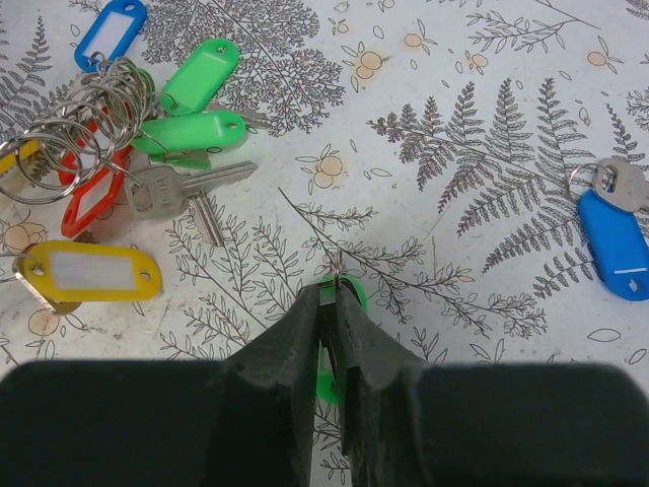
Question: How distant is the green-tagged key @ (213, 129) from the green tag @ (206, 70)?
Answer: The distance is about 1.4 inches.

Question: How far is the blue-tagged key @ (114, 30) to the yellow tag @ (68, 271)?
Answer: Looks like 5.4 inches.

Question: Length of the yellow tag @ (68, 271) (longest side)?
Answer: 1.8 inches end to end.

